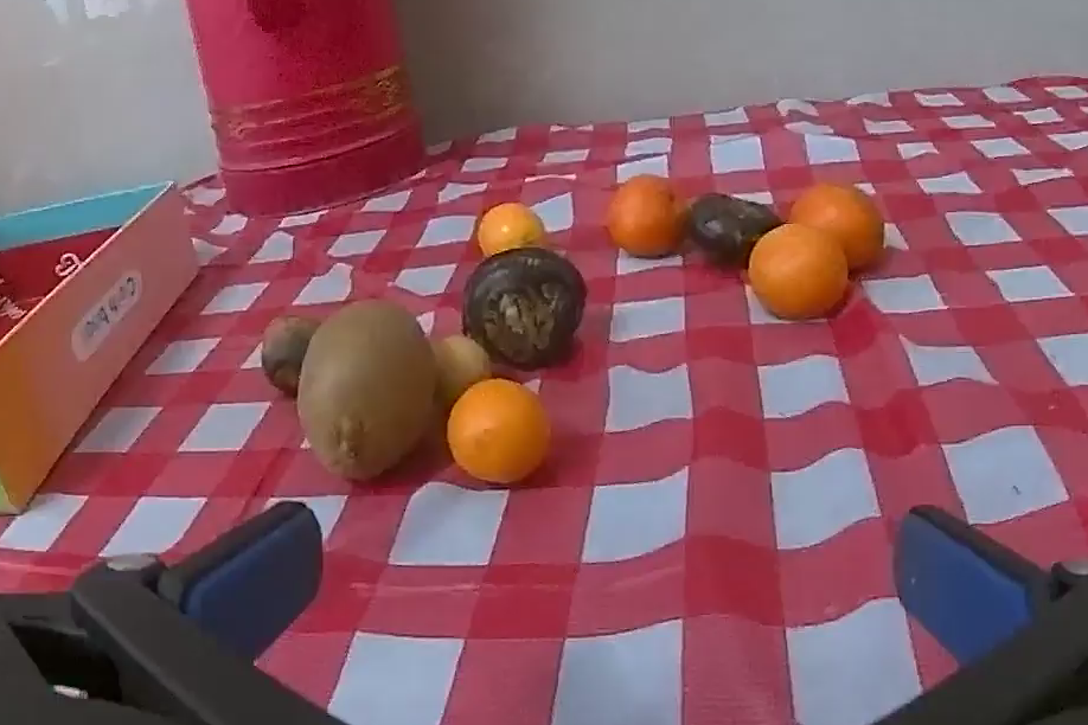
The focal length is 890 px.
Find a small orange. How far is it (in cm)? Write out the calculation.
Pixel: (499, 422)
Opposite edges: (462, 394), (536, 467)
Apparent span = √((536 − 462)² + (467 − 394)²) = 104 px
Real span ≈ 3.2 cm
Distance = focal length × real span ÷ apparent span = 890 × 3.2 ÷ 104 = 27.4 cm
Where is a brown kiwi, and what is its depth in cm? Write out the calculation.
Pixel: (368, 379)
Opposite edges: (367, 301), (367, 479)
Apparent span = 479 − 301 = 178 px
Real span ≈ 5.8 cm
Distance = focal length × real span ÷ apparent span = 890 × 5.8 ÷ 178 = 29.0 cm
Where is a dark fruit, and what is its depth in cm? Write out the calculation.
Pixel: (525, 299)
Opposite edges: (504, 362), (541, 248)
Apparent span = √((541 − 504)² + (362 − 248)²) = 120 px
Real span ≈ 4.5 cm
Distance = focal length × real span ÷ apparent span = 890 × 4.5 ÷ 120 = 33.4 cm
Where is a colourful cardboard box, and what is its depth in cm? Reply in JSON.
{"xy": [12, 347], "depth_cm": 28.8}
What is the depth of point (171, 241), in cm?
44.9
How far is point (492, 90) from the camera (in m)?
0.682
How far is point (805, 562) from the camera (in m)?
0.223
